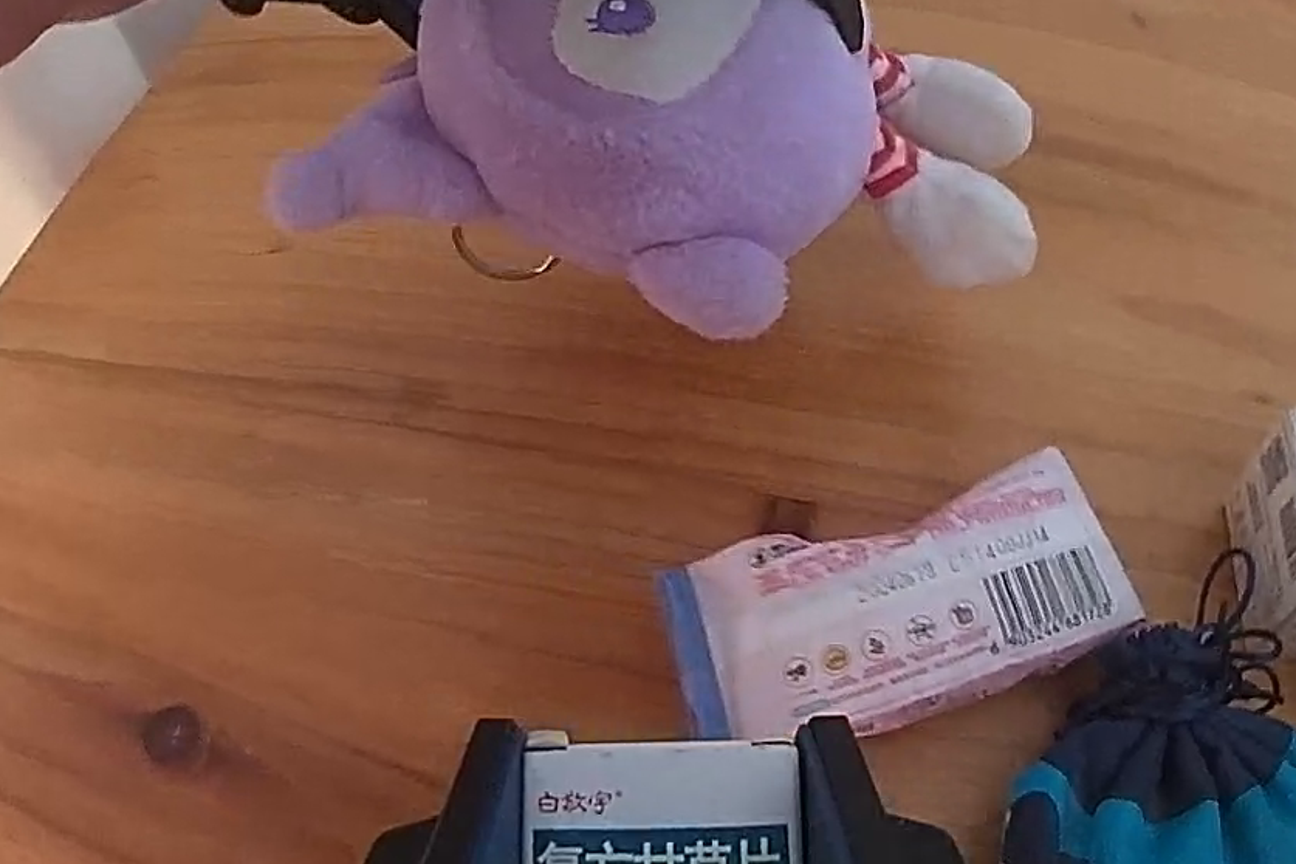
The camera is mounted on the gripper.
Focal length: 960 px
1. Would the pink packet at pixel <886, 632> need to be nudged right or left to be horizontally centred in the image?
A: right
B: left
B
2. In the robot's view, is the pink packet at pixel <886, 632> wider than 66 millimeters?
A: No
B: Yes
A
